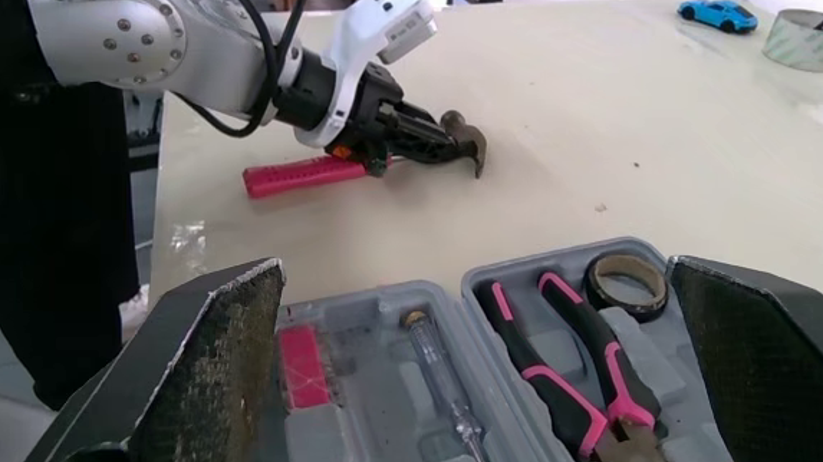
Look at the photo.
* **the black tape roll at [634, 267] measured width:** 4.3 cm
* **the black tape roll at [634, 267] distance from viewpoint:** 30.7 cm
